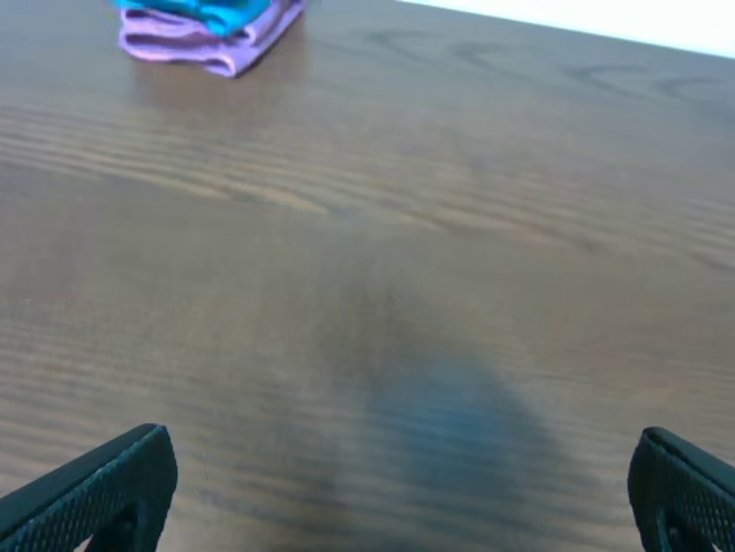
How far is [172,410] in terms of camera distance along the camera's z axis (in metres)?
0.23

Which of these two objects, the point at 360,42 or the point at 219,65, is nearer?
the point at 219,65

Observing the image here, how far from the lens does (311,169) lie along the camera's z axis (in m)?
0.34

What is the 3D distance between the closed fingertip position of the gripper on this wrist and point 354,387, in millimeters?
145

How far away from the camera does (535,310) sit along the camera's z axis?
0.28 meters

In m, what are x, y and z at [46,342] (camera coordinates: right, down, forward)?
(-0.150, 0.031, 0.241)

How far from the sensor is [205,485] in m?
0.20

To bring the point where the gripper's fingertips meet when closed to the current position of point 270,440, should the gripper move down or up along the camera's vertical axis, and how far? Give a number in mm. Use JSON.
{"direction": "down", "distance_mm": 38}

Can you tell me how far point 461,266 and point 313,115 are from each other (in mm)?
174

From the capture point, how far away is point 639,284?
0.30m

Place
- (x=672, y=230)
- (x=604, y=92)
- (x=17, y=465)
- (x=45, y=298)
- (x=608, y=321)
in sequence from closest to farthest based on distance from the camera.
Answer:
(x=17, y=465)
(x=45, y=298)
(x=608, y=321)
(x=672, y=230)
(x=604, y=92)

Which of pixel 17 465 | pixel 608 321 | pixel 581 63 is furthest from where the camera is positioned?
pixel 581 63

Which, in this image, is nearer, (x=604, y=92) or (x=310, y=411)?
(x=310, y=411)

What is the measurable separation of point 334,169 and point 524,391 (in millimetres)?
192

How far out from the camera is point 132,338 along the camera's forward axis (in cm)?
24.6

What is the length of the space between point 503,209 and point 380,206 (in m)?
0.08

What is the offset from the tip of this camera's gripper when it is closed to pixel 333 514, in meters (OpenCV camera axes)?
(-0.019, 0.062, 0.107)

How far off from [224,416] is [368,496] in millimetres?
72

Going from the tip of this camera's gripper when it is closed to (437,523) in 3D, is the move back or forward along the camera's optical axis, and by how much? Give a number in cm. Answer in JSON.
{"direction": "forward", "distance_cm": 10.7}

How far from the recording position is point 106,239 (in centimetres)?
28.4

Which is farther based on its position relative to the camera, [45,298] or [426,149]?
[426,149]

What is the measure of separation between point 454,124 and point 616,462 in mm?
271

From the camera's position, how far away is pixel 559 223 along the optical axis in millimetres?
329

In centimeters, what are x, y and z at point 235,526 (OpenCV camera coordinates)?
(-5.1, 9.8, 19.6)

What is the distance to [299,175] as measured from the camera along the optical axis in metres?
0.33

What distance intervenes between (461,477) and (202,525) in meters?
0.11

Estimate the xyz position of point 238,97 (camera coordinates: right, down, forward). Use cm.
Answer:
(-9.9, -13.7, 38.8)
